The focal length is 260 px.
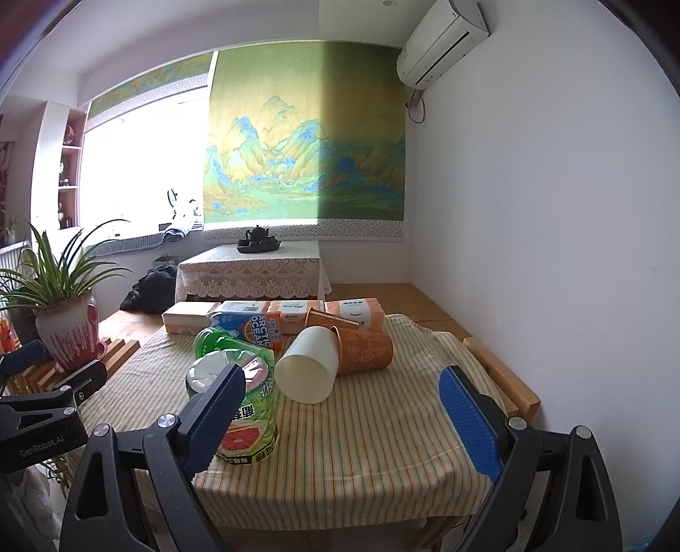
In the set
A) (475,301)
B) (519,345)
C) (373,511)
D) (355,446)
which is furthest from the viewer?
(475,301)

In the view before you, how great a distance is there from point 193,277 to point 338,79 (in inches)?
64.76

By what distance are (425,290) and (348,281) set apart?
0.568 m

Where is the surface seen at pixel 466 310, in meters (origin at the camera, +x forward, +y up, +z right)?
(1.193, -0.080, 0.616)

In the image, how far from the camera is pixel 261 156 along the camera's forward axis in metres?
1.568

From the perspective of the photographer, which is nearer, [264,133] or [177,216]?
[264,133]

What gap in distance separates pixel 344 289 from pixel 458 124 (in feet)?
4.194

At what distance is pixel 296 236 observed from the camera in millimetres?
1780

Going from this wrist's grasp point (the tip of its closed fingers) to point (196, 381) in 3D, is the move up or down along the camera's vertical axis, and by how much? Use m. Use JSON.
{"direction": "down", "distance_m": 0.041}

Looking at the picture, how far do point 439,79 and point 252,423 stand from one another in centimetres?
184.2

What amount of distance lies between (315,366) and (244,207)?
167.6 centimetres

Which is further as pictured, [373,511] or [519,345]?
[519,345]

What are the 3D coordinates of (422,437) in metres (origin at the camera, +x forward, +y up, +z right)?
(0.248, -0.159, 0.089)

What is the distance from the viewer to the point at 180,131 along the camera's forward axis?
1.908 meters

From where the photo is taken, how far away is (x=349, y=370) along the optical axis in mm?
356

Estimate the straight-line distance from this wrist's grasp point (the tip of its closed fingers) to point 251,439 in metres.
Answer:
0.149

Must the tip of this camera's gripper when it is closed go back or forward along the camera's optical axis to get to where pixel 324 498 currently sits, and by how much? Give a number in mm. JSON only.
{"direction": "forward", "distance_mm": 53}

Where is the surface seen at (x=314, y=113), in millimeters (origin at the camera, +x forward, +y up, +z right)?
(1500, 1258, -189)

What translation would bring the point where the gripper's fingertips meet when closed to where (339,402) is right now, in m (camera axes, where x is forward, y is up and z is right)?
(0.186, -0.103, -0.003)

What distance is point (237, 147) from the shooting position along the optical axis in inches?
59.99

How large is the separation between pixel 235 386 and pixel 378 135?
191.7 centimetres

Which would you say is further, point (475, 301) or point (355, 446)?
point (475, 301)

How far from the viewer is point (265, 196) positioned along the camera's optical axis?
5.474ft

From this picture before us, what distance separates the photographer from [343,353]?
0.343 metres

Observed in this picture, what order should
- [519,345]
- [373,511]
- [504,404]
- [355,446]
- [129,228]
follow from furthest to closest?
[129,228] → [519,345] → [504,404] → [355,446] → [373,511]

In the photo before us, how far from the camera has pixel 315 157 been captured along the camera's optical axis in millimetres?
1615

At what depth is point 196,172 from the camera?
208.7 centimetres
